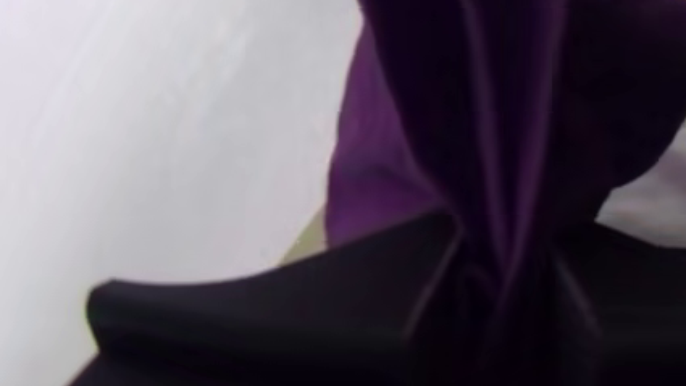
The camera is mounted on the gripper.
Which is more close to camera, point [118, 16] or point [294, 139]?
point [118, 16]
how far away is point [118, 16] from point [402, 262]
about 427 millimeters
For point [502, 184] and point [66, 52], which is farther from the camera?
point [66, 52]
